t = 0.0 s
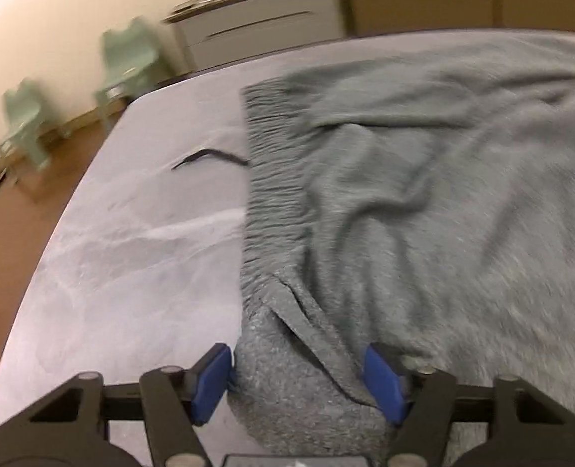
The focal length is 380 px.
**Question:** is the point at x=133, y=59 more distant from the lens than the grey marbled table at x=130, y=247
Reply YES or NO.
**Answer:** YES

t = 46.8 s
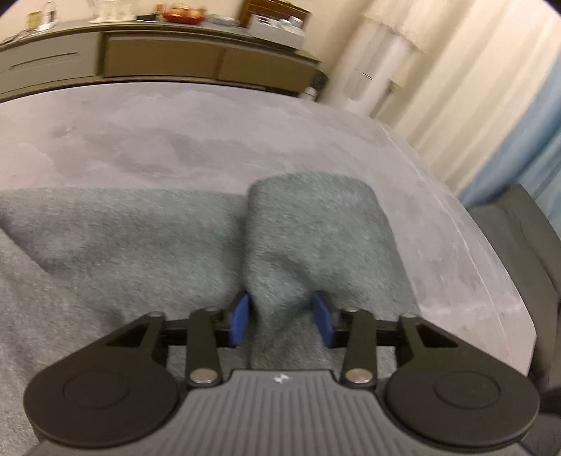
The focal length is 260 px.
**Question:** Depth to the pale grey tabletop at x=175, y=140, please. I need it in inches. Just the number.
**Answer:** 10.4

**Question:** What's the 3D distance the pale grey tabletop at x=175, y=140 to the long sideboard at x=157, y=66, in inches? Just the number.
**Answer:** 39.6

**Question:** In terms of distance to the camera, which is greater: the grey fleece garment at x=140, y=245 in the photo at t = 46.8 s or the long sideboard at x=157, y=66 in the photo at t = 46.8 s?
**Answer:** long sideboard

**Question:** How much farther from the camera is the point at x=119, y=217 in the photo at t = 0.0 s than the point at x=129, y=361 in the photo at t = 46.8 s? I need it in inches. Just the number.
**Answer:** 9.8

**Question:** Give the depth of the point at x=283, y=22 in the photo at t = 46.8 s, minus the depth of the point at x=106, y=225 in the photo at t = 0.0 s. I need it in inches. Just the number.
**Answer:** 26.9

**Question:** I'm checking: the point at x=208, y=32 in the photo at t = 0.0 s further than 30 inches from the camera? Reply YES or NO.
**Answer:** YES

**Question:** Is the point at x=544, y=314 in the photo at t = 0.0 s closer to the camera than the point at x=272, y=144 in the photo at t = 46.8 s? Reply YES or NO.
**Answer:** YES

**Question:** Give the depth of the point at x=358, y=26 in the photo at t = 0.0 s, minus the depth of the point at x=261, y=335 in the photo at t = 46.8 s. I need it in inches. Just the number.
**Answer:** 39.4

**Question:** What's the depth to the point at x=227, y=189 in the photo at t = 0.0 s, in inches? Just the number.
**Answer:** 11.6

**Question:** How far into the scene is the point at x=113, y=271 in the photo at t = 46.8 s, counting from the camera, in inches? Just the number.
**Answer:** 6.0

